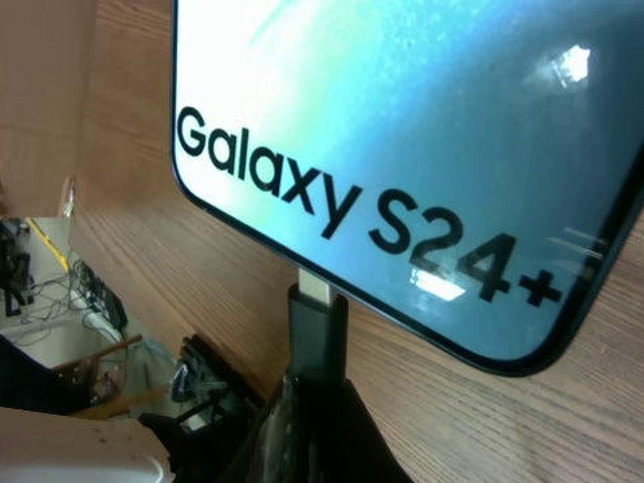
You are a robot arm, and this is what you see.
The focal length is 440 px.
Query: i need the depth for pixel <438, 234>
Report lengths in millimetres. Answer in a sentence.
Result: Relative to the camera, pixel <438, 234> sits at a depth of 61 millimetres.
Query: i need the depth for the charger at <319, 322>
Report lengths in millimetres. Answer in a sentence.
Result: Relative to the camera, the charger at <319, 322> sits at a depth of 80 millimetres.
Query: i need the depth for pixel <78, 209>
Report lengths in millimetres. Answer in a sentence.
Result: Relative to the camera, pixel <78, 209> sits at a depth of 763 millimetres.
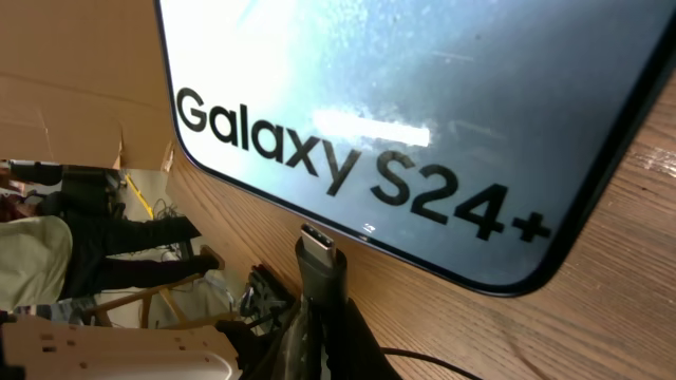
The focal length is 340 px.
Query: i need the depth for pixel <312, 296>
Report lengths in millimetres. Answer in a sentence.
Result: Relative to the camera, pixel <312, 296> sits at a depth of 86 millimetres.
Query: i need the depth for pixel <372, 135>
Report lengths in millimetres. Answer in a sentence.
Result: Relative to the camera, pixel <372, 135> sits at a depth of 48 millimetres.
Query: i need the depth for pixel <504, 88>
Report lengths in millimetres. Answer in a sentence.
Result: Relative to the camera, pixel <504, 88> sits at a depth of 39 millimetres.
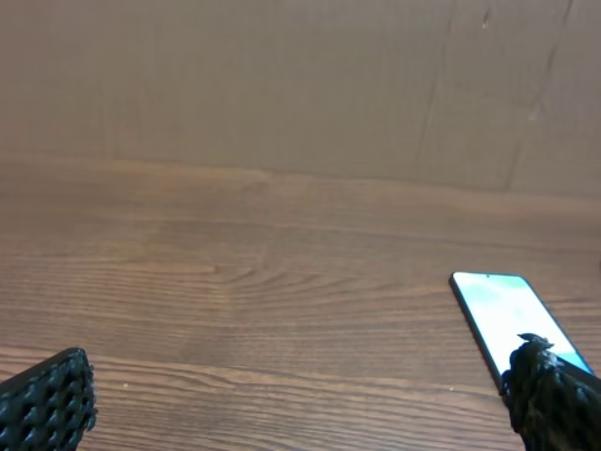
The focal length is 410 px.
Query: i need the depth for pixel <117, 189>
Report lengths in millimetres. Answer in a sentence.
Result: Relative to the camera, pixel <117, 189> sits at a depth of 530 millimetres.
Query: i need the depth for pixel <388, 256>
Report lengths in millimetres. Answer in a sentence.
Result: Relative to the camera, pixel <388, 256> sits at a depth of 444 millimetres.
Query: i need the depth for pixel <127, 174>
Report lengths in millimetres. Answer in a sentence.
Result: Relative to the camera, pixel <127, 174> sits at a depth of 570 millimetres.
